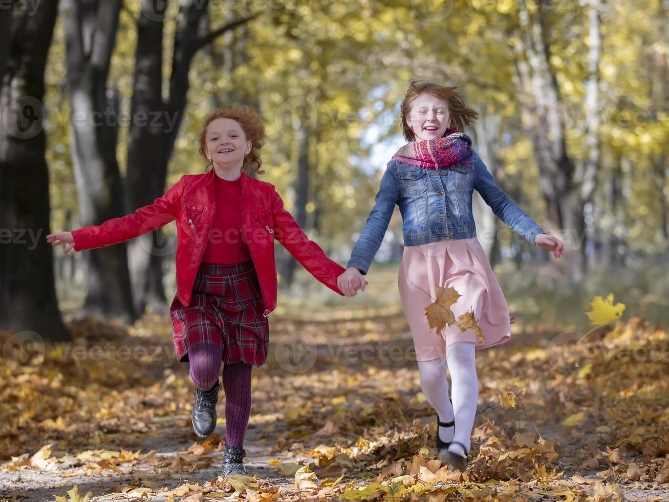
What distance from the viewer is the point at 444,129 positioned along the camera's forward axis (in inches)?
345

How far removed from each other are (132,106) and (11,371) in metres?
12.5

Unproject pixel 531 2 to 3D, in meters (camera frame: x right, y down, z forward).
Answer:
(3.48, -4.38, 28.91)

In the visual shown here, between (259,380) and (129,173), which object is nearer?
(259,380)

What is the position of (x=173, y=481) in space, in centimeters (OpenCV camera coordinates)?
(-87, 123, 879)

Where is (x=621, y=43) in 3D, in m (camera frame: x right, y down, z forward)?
(7.24, -5.23, 41.30)

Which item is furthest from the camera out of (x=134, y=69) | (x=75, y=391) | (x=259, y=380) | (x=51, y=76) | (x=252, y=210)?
(x=51, y=76)

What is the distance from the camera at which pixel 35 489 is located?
8.54 m

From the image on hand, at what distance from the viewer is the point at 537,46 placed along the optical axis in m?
29.6

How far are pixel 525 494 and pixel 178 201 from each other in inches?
107

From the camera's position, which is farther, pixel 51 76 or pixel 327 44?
pixel 51 76

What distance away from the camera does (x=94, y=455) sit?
10.2m

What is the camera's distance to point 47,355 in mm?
16432

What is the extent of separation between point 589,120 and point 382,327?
586 cm

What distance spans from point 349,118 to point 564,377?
2498cm

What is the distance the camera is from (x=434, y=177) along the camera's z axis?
8603mm

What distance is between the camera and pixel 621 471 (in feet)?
27.1

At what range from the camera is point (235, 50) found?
4212 centimetres

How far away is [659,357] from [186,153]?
3494cm

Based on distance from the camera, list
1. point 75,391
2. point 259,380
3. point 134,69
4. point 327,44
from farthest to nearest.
point 327,44 > point 134,69 > point 259,380 > point 75,391

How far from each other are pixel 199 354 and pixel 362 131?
34797 mm

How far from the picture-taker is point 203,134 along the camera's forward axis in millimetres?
9038

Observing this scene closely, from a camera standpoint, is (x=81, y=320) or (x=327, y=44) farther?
(x=327, y=44)
